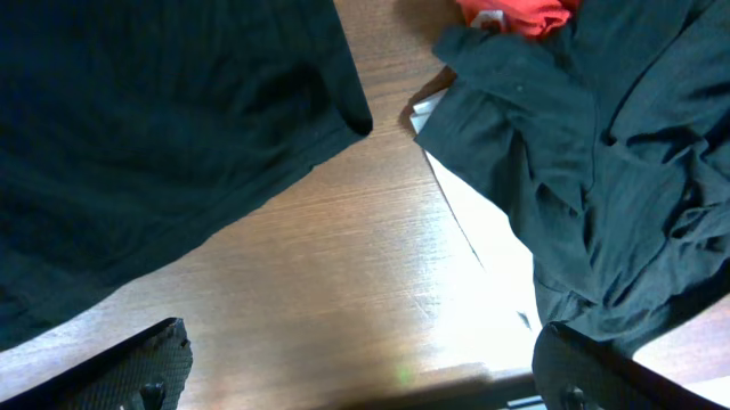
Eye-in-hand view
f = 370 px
Q: Give the lateral move that would center the gripper on the grey garment at [578, 123]. Reply in plain English.
A: Probably 5.7 inches right.
Q: Measure how far the grey garment at [578, 123] sits above or below the gripper's centerline in the wrist view. Reply in plain English.
A: Shift 0.7 inches up to line up.
Q: Does the red garment at [533, 16] lie left or right of the jaws? Reply in plain English.
A: Looks like right.
Q: What's the forward offset of the red garment at [533, 16] from the fingertips along the tool axis? Reply in plain English.
A: Around 7.5 inches forward.
Q: How far in front of the tool tip does the grey garment at [578, 123] sit along the tool axis, ignoring sideways offset? Reply in plain English.
A: Around 6.9 inches forward.
